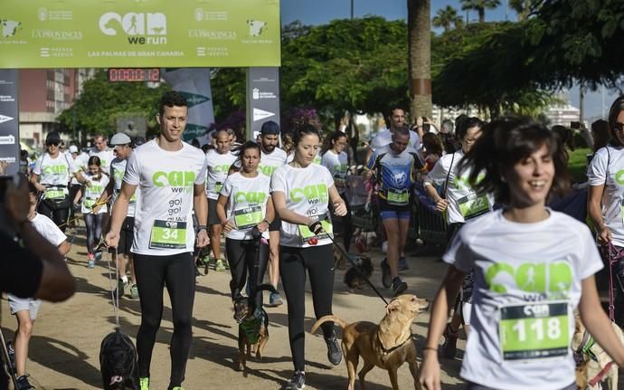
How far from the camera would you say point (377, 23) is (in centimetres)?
4206

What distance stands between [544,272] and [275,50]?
18.8 metres

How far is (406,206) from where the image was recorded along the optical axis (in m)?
11.5

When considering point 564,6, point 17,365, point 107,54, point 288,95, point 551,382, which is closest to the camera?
point 551,382

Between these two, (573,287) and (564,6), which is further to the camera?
(564,6)

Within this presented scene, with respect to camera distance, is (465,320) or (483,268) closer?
(483,268)

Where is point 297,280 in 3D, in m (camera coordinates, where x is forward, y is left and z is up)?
(7.24, 0.11, -0.61)

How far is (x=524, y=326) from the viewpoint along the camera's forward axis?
142 inches

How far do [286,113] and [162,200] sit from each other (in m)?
28.3

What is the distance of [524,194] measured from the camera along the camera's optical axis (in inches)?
142

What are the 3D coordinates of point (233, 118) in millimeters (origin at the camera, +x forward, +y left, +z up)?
(34938, 2705, 2626)

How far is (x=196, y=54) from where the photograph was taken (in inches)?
870

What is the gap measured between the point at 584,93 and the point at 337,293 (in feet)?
47.6

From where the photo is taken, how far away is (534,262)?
11.8 ft

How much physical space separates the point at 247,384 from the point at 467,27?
35698 millimetres

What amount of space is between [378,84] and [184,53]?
14676 millimetres

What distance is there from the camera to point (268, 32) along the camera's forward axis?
22.0m

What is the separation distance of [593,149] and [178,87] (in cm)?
1972

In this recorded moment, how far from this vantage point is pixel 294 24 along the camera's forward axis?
4356 centimetres

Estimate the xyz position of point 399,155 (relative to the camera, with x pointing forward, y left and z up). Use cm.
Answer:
(1162, -100, 46)

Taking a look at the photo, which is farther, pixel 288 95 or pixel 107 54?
pixel 288 95

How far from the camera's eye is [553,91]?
2591cm

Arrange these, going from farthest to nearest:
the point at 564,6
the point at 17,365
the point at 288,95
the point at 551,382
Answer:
the point at 288,95
the point at 564,6
the point at 17,365
the point at 551,382
